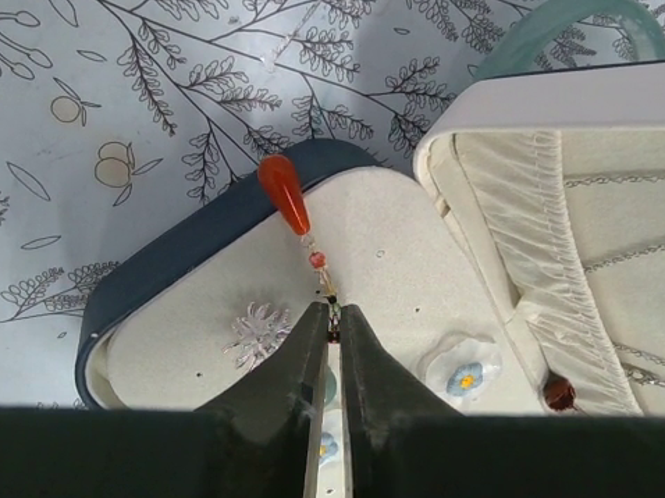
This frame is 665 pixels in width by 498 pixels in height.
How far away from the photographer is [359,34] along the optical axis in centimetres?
15.4

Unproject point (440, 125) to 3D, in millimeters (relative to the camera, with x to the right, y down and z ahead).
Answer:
(26, -29, 129)

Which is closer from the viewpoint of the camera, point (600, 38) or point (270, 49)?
point (270, 49)

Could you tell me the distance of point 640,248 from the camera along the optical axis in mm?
132

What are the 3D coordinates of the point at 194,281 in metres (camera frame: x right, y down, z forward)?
(-0.036, 0.008, 0.140)

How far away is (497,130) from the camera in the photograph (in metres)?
0.114

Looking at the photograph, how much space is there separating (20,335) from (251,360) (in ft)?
0.249

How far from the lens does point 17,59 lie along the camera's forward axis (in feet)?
0.434

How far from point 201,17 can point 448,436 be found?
13.5cm

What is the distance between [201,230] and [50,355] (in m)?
0.070

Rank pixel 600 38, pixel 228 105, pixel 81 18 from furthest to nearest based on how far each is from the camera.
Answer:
pixel 600 38, pixel 228 105, pixel 81 18

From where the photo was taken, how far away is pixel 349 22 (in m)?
0.152

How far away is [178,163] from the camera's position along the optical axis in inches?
6.15

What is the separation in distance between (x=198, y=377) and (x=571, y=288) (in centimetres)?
10.8

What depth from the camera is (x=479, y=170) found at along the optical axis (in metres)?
0.147

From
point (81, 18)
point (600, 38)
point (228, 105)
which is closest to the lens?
point (81, 18)

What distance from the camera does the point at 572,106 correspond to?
0.104m

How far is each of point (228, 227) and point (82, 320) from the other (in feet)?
0.176

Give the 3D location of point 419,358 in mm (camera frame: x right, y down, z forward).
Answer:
(28, 35, 174)

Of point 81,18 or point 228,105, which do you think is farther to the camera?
point 228,105

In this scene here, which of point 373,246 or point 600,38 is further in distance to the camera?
point 600,38

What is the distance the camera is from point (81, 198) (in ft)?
0.502

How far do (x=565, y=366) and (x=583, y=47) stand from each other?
0.362 ft
